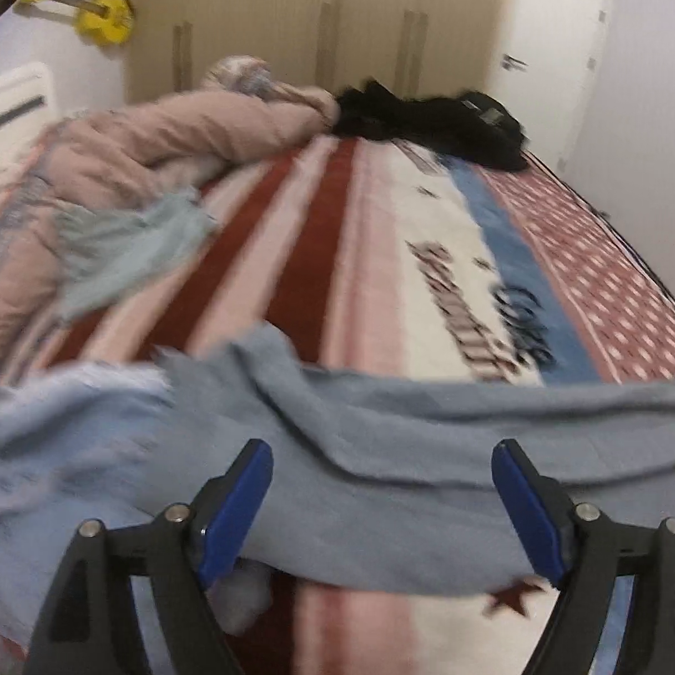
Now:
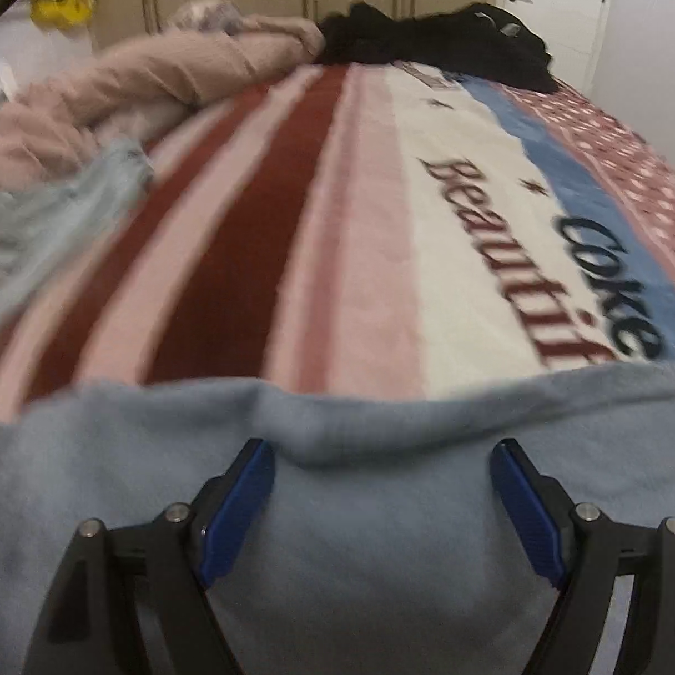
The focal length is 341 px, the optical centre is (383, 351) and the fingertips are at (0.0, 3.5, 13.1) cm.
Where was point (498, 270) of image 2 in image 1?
[452, 320]
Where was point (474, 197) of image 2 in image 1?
[442, 273]
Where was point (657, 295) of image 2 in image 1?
[559, 335]
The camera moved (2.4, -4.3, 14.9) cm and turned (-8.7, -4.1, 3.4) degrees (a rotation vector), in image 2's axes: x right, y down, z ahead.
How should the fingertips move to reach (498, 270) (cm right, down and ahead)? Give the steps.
Same point in image 1: (452, 320)
Lens distortion: too large to triangulate
Depth by eye ≈ 19.9 cm
Right of the camera ≈ 7.1 cm
Down from the camera ≈ -5.1 cm
Offset = (right, down, depth) − fingertips = (7.1, -5.1, 19.9) − (0.0, 3.5, 13.1) = (7.1, -8.6, 6.8) cm
Would the fingertips close on that exact spot? no
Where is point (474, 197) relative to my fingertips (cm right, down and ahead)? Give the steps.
Same point in image 1: (442, 273)
Lens distortion: too large to triangulate
Depth by eye ≈ 24.5 cm
Right of the camera ≈ 7.3 cm
Down from the camera ≈ -12.3 cm
Offset = (right, down, depth) − fingertips = (7.3, -12.3, 24.5) − (0.0, 3.5, 13.1) = (7.3, -15.8, 11.4) cm
Would the fingertips close on that exact spot? no
